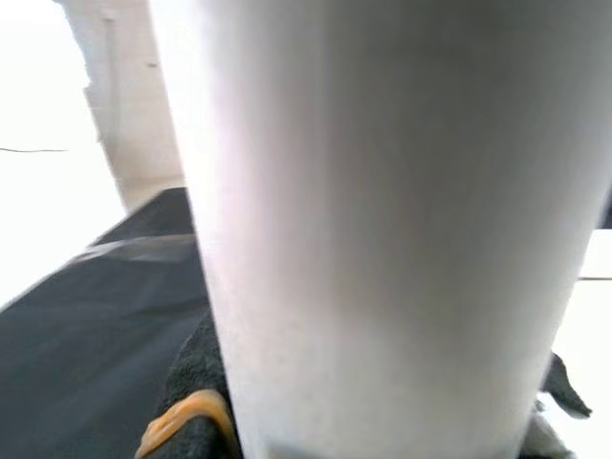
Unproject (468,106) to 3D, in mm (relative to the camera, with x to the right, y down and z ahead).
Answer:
(17, -13, 41)

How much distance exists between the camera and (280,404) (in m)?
0.06

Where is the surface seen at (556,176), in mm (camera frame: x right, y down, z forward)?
(29, -6, 45)

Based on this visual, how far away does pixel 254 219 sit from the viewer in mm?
50

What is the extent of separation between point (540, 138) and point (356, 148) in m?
0.02

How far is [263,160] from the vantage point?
46mm

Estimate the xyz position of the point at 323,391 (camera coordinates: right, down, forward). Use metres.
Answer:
(0.003, 0.025, 0.058)

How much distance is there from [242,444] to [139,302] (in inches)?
12.21

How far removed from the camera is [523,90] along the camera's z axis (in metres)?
0.04

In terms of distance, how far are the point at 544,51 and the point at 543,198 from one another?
16 mm

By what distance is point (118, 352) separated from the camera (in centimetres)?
29.1

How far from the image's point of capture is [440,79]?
0.132 feet

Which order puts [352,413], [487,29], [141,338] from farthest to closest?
[141,338]
[352,413]
[487,29]

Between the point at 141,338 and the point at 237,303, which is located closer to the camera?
the point at 237,303

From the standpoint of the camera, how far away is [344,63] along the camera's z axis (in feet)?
0.13

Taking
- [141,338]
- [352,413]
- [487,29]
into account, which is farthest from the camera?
[141,338]

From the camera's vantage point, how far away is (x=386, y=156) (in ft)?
0.14

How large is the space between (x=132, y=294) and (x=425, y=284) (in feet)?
1.18

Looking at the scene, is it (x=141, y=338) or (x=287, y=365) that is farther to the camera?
(x=141, y=338)

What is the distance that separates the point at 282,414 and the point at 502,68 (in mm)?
57

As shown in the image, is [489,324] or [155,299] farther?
[155,299]

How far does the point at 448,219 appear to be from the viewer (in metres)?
0.04
